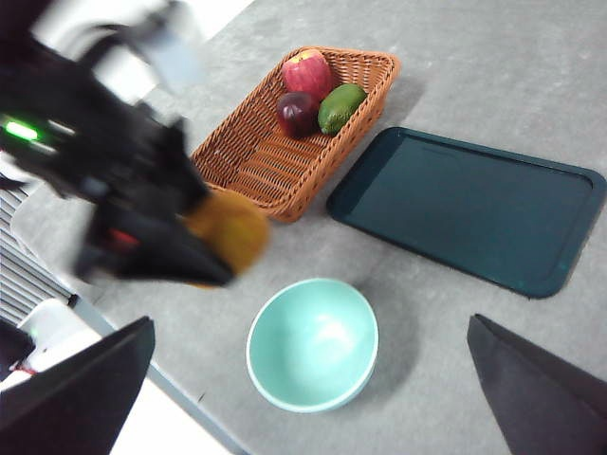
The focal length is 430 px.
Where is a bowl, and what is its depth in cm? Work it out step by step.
Location: (313, 343)
Edge pixels: (312, 279), (312, 412)
Size in pixels = 412 - 279 = 133 px
Actual size ≈ 11.8 cm
Distance from the camera = focal length · actual size / size in pixels = 430 · 11.8 / 133 = 38.2 cm
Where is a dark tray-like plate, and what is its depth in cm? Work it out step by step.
Location: (469, 207)
Edge pixels: (360, 155), (584, 243)
Size in pixels = √((584 - 360)² + (243 - 155)²) = 241 px
Actual size ≈ 26.9 cm
Distance from the camera = focal length · actual size / size in pixels = 430 · 26.9 / 241 = 48.0 cm
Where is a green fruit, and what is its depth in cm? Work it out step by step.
Location: (340, 107)
Edge pixels: (320, 129), (355, 84)
Size in pixels = √((355 - 320)² + (129 - 84)²) = 57 px
Actual size ≈ 7.4 cm
Distance from the camera = focal length · actual size / size in pixels = 430 · 7.4 / 57 = 55.8 cm
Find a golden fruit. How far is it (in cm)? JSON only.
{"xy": [228, 232], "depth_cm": 28.6}
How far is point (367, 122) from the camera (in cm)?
57.0
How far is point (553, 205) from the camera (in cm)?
43.4
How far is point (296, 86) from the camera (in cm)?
60.0
